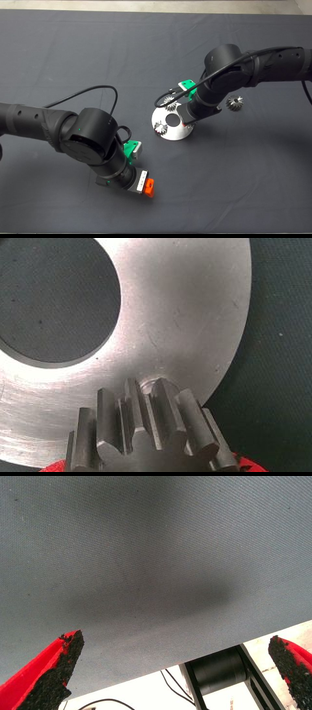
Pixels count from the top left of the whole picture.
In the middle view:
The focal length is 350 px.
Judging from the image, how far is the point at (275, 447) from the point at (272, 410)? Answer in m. approximately 0.018 m
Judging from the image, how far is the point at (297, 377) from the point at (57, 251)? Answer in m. approximately 0.102 m
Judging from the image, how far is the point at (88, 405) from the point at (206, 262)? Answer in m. approximately 0.065 m
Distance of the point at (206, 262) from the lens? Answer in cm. approximately 11.8 cm
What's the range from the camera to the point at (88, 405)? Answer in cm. approximately 13.0 cm
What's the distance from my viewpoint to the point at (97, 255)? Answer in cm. approximately 12.1 cm
